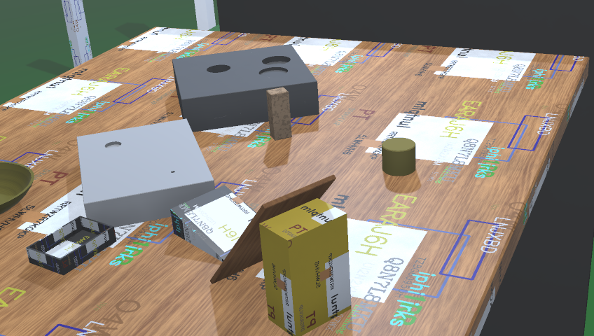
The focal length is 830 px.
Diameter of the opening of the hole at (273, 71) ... 3.7 centimetres
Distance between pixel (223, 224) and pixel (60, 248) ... 15.2 centimetres
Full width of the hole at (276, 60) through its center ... 3.8 centimetres
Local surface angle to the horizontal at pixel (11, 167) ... 56 degrees
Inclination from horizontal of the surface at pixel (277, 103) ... 90 degrees
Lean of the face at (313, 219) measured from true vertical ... 90 degrees
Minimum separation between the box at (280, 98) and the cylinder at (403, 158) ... 13.4 centimetres
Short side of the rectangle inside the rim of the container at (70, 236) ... 4.1 centimetres
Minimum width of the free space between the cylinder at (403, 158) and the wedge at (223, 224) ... 15.7 centimetres
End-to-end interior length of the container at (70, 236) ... 6.2 centimetres
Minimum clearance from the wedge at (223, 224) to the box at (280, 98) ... 16.5 centimetres
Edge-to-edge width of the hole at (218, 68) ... 3.1 centimetres
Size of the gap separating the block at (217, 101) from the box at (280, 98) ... 4.1 centimetres
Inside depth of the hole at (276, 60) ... 0.8 centimetres
